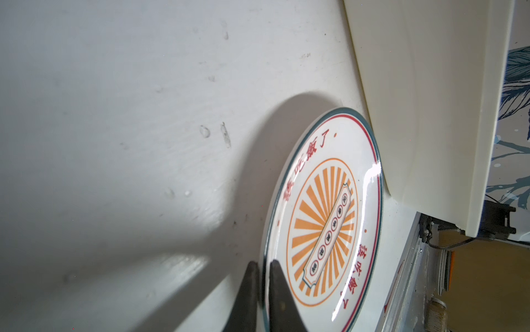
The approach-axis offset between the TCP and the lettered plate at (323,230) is 49 mm.
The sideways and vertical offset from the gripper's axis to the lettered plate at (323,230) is 49 mm to the right and 25 mm down.
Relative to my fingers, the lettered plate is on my right.
